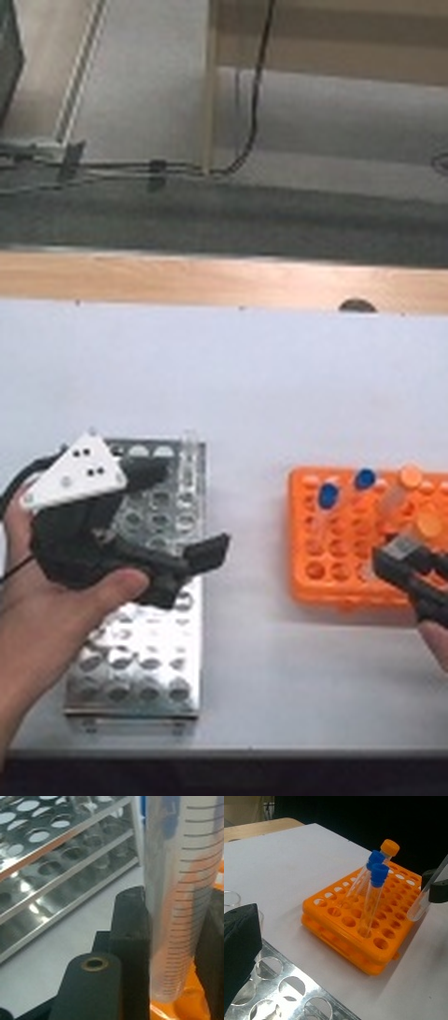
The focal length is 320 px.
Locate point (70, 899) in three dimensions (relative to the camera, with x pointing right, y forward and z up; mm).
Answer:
(-34, 276, 7)

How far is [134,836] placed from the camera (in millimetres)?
292

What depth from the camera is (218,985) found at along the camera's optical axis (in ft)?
0.260

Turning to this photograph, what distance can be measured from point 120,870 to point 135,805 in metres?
0.059

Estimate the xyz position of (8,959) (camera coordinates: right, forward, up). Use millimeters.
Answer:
(-79, 257, -40)

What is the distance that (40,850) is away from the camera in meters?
0.231

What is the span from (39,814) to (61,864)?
0.145 feet

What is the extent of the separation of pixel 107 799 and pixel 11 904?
0.112 meters

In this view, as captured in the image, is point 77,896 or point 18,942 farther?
point 77,896

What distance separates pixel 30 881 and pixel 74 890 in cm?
4.0

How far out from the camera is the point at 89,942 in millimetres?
256

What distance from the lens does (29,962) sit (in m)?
0.251

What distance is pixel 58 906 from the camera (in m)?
0.271

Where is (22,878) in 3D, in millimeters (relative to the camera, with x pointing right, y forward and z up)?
(-68, 258, 23)

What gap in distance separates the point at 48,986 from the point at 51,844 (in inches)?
3.98

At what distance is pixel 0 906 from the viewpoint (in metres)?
0.241

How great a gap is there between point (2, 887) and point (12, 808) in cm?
7.2

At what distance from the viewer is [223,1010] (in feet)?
0.270

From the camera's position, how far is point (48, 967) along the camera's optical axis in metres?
0.245
